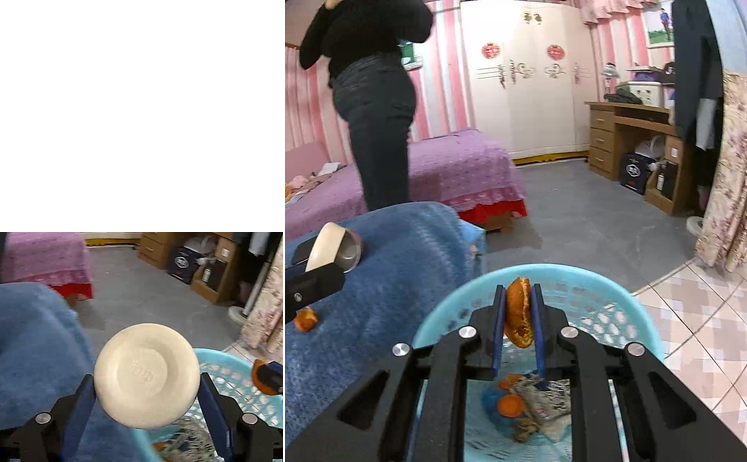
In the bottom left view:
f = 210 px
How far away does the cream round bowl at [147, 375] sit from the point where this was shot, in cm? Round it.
10 centimeters

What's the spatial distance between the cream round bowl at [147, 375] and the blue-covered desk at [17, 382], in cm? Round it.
20 centimeters

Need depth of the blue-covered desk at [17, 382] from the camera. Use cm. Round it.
22 centimeters

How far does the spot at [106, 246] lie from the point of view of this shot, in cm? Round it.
238 centimeters

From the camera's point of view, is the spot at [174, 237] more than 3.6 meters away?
no

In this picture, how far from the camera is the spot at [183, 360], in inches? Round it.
4 inches

